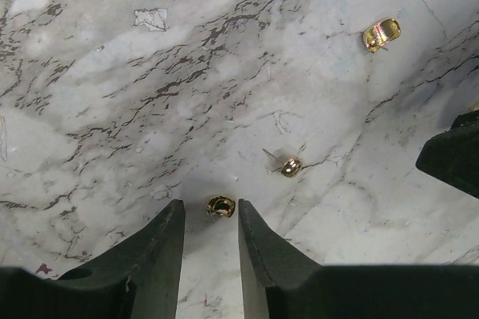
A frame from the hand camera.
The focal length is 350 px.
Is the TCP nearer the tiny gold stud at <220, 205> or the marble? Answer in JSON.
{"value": "tiny gold stud"}

